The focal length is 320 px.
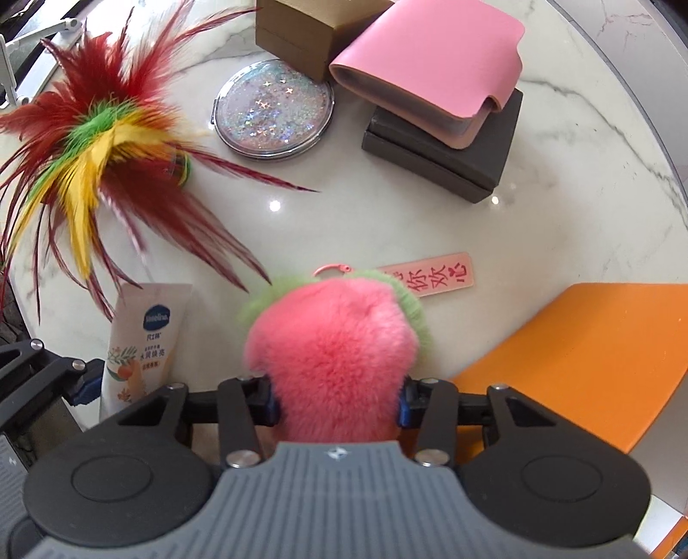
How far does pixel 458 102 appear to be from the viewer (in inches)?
4.89

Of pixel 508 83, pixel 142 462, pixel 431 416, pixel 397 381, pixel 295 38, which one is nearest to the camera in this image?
pixel 142 462

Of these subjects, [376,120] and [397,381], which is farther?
[376,120]

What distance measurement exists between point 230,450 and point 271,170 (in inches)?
6.04

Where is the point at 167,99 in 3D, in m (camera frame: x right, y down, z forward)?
(-0.115, -0.128, 0.167)

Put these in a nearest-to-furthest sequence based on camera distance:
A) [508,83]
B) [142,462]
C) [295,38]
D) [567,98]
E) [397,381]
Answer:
[142,462], [397,381], [508,83], [295,38], [567,98]

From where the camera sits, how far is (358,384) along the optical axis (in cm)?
10.4

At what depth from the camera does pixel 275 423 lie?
0.332 ft

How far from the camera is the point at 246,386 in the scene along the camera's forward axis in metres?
0.099

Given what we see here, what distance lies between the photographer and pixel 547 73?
17.7 centimetres

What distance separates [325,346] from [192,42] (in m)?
0.240

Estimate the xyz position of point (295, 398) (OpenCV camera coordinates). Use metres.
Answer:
(-0.014, 0.037, 0.105)

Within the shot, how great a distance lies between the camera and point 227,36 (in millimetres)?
172

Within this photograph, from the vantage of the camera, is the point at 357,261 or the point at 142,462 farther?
the point at 357,261

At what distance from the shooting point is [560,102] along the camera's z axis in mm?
177

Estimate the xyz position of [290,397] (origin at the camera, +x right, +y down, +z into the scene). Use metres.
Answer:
(-0.016, 0.037, 0.105)

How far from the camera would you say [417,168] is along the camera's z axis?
0.555 feet

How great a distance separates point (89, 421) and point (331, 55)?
0.295 metres

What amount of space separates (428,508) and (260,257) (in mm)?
153

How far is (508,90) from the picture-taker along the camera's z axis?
0.437 feet

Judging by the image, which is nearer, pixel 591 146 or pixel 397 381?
pixel 397 381

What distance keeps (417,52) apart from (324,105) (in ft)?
0.212

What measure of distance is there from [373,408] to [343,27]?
184mm
